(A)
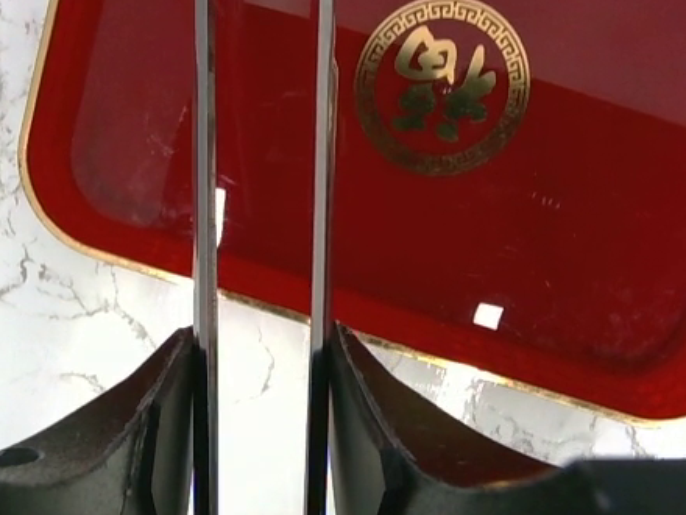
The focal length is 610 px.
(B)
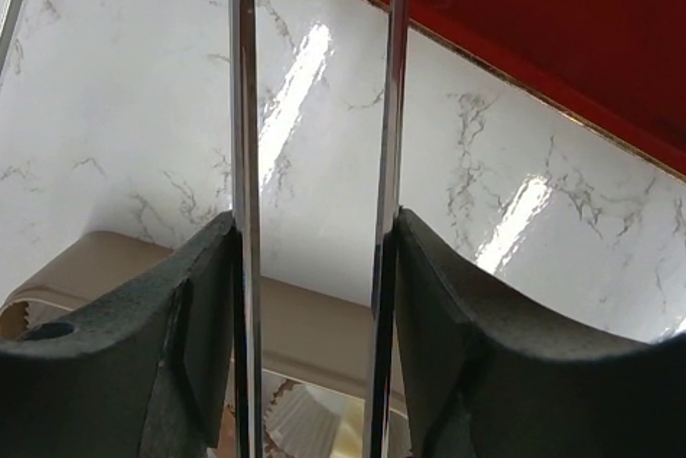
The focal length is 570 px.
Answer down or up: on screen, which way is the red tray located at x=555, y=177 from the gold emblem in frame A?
down

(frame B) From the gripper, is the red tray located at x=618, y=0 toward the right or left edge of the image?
right

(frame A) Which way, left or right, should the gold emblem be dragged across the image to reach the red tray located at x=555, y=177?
right

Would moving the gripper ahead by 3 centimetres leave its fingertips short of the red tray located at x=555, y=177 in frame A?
yep

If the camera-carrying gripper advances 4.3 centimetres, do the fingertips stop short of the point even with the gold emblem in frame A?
yep

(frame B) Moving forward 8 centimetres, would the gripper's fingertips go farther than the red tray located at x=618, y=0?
nope

